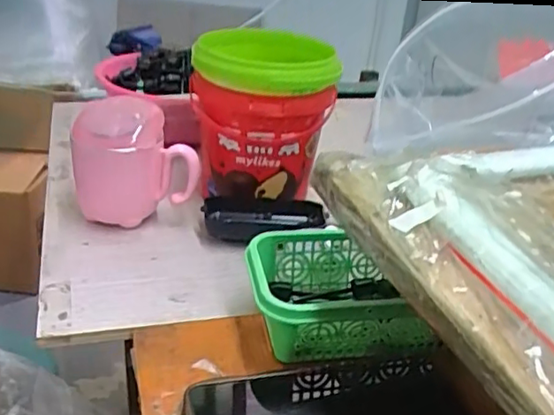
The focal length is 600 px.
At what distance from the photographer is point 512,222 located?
0.292m

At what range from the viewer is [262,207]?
551 millimetres

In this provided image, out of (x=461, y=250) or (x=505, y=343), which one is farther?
(x=461, y=250)

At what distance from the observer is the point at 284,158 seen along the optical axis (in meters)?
0.532

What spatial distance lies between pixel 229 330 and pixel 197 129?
269mm

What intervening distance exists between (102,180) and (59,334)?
0.579ft

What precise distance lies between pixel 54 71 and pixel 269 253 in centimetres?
140.0

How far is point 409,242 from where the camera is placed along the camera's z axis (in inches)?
11.39

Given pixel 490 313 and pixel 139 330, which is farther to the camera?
pixel 139 330

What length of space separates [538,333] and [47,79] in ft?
5.790

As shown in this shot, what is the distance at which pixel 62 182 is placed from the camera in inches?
23.85

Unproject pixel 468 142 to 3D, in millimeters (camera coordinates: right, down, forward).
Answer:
(141, -48, 444)

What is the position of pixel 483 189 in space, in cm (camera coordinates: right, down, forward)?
(11.0, -1.0, 32.2)

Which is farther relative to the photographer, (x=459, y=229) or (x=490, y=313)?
(x=459, y=229)

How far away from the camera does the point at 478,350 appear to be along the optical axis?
23.2cm

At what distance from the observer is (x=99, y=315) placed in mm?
428

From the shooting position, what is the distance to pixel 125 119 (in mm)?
493

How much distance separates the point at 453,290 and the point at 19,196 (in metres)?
1.317

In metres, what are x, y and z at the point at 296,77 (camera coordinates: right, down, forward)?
(0.016, -0.109, 0.502)

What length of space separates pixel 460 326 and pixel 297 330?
5.83 inches

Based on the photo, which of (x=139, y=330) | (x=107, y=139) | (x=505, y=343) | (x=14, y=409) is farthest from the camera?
(x=14, y=409)

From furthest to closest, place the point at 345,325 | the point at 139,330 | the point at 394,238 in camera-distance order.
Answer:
the point at 139,330 → the point at 345,325 → the point at 394,238

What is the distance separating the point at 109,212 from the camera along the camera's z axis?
600 mm
